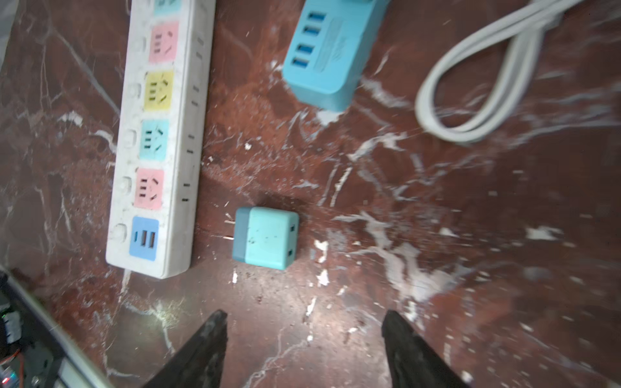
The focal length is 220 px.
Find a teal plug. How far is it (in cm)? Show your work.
Location: (266, 238)
Edges: (262, 266), (269, 208)
Size in the image = √((269 − 262)² + (266 − 208)²) = 58 px
Physical size ≈ 4.2 cm
Distance from the camera = focal length × physical size ÷ size in the image = 220 × 4.2 ÷ 58 = 15.9 cm
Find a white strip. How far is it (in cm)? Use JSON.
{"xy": [157, 145], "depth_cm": 19.7}
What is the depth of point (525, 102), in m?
0.141
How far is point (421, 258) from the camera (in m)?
0.156
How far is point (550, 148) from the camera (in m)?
0.136
